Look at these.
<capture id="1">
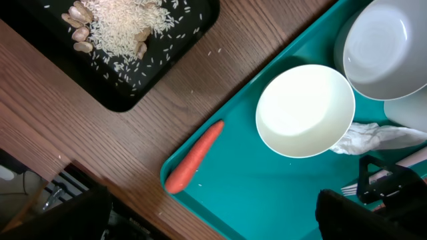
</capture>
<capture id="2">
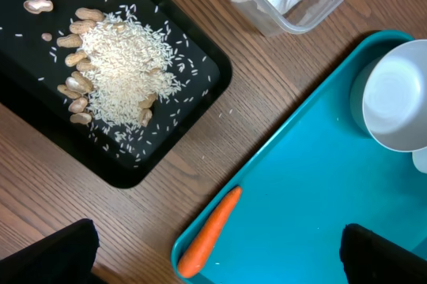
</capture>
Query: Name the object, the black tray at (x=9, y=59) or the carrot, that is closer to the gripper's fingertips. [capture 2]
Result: the carrot
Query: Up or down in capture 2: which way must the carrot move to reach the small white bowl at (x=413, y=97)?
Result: up
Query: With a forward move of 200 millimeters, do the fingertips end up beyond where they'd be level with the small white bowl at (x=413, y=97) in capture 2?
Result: nope
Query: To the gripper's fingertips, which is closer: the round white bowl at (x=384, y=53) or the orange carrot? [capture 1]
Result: the orange carrot
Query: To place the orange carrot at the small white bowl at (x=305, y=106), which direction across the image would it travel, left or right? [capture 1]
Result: right
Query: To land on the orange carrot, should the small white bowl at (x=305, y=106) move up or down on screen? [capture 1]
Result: down
